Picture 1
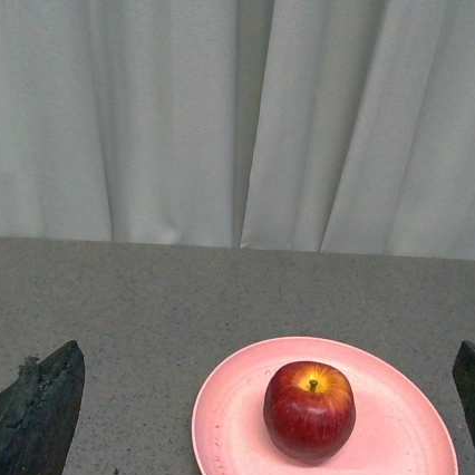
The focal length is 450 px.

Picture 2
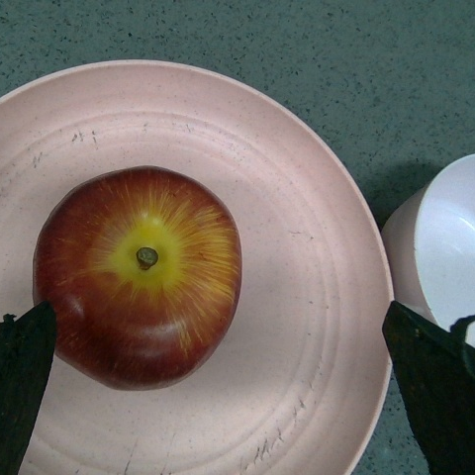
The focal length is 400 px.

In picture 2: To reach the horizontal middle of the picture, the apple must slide right.
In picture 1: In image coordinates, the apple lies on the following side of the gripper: right.
